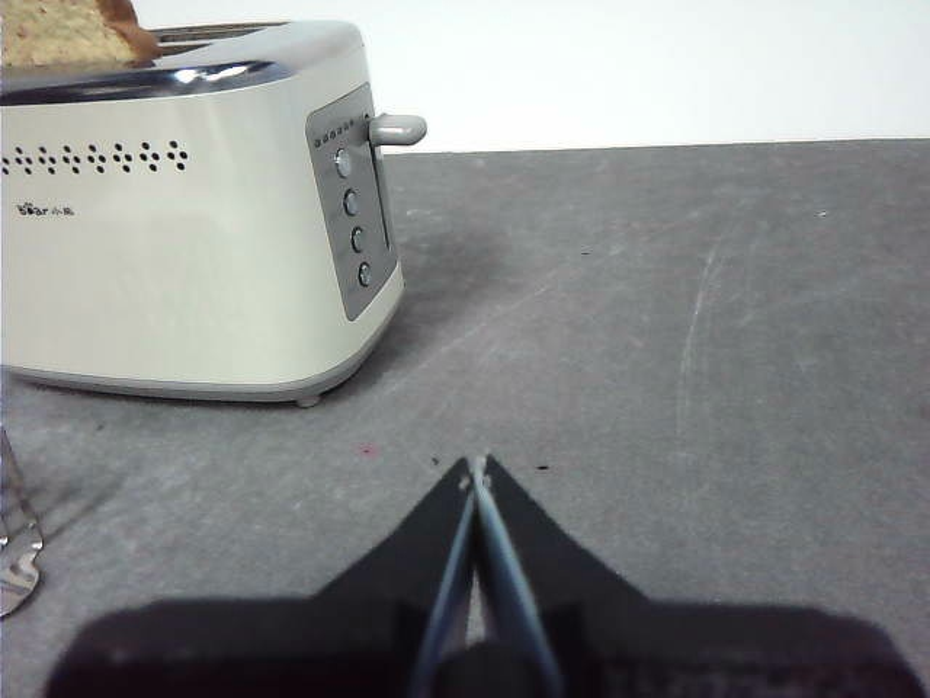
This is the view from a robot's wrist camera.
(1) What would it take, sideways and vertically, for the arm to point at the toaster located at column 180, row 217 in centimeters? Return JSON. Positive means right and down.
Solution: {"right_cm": -13.4, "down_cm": -1.9}
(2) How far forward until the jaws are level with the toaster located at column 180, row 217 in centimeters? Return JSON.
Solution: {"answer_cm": 19.4}
